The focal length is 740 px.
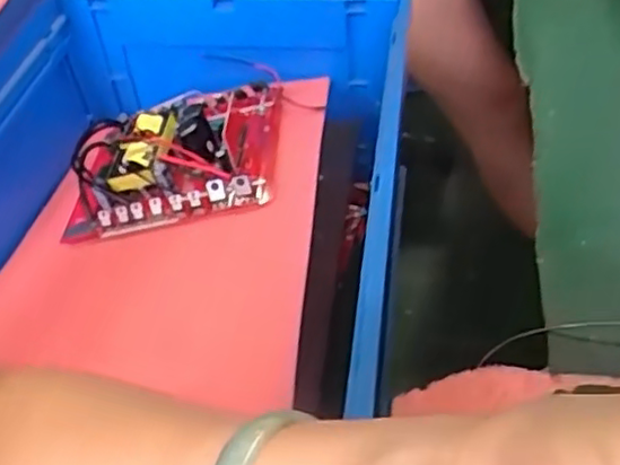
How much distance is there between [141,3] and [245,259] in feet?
0.969

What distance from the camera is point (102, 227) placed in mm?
648

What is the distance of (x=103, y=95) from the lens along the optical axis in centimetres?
79.1

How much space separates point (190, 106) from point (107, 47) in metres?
0.141

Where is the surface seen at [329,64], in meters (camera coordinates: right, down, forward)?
(0.020, -0.172, 0.756)

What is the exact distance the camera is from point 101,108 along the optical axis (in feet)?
2.604

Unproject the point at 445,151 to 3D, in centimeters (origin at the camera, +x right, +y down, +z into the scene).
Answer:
(27.3, -16.3, 148.7)

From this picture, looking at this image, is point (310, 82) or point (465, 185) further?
point (465, 185)

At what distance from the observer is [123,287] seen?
0.661 m

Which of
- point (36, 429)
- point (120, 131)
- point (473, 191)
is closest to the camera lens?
point (36, 429)

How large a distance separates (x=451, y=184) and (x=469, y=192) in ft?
0.140

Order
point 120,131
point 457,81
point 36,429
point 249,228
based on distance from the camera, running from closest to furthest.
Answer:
point 36,429 < point 249,228 < point 120,131 < point 457,81

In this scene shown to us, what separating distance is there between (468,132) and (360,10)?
514mm

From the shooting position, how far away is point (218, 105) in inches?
28.96

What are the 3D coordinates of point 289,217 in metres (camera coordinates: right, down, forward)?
(-0.017, -0.012, 0.605)

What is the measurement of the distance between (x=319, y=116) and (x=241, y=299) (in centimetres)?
19.8

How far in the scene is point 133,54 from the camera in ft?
2.599

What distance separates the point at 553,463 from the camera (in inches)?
5.15

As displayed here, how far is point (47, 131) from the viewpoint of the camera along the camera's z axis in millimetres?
779

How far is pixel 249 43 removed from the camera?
74.9 centimetres

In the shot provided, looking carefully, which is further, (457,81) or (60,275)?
(457,81)

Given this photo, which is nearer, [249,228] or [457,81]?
[249,228]

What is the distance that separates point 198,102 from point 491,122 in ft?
1.785
